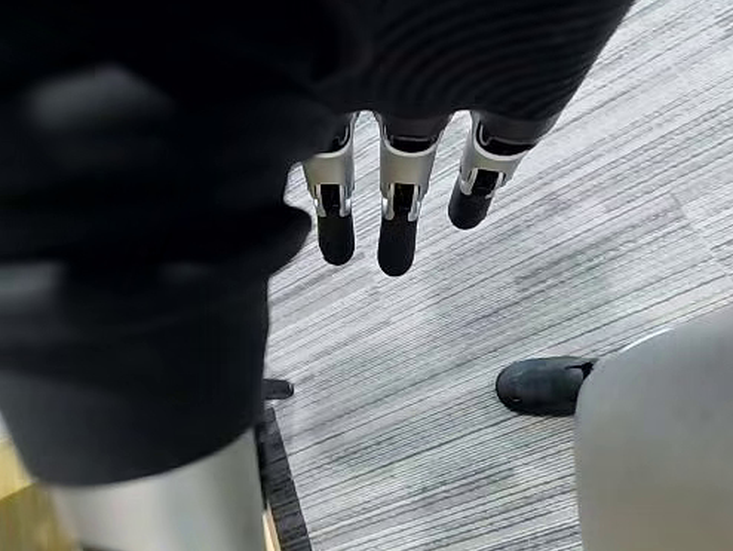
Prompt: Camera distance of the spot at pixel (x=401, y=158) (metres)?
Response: ~0.127 metres

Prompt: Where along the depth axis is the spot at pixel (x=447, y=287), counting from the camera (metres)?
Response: ~0.614 metres

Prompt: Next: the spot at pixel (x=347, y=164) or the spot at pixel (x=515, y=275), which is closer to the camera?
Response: The spot at pixel (x=347, y=164)

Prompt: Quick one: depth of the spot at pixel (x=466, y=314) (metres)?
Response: ~0.595 metres

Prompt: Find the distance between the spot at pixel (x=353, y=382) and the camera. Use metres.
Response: ~0.643 metres

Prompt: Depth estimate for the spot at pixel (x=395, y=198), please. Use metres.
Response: ~0.149 metres

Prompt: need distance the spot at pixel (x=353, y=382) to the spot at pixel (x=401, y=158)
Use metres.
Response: ~0.550 metres

